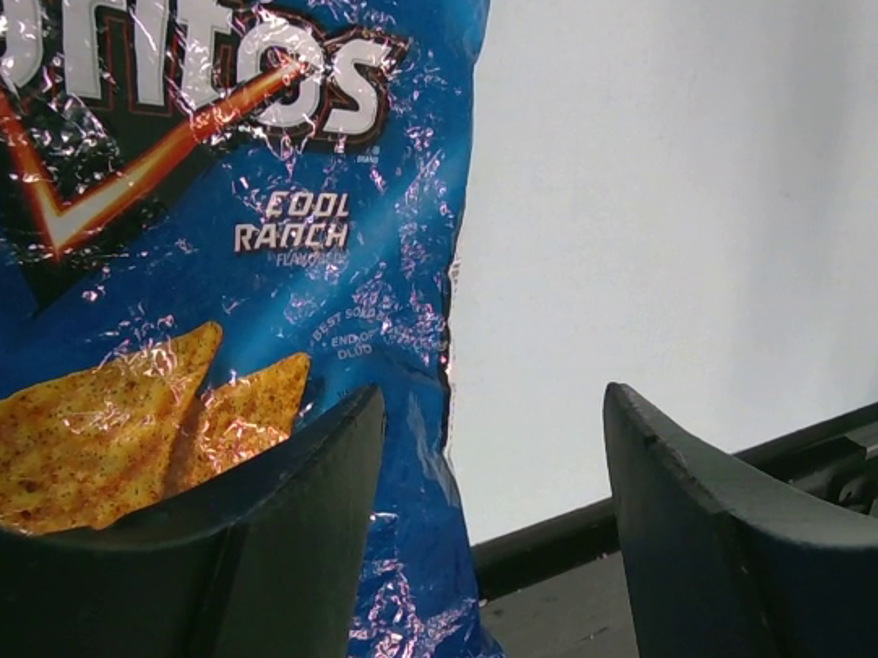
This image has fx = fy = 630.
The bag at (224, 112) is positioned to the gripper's left.
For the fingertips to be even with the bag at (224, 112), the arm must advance 0.05 m.
